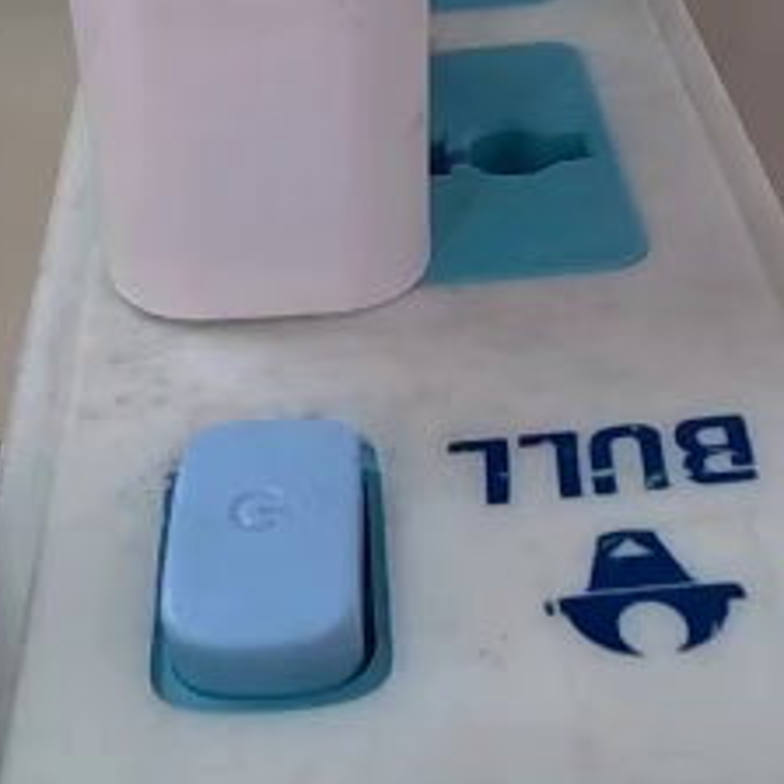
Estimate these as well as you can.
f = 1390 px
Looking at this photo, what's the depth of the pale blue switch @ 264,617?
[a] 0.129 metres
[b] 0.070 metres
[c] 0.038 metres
b
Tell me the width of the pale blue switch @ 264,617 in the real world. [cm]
1.0 centimetres
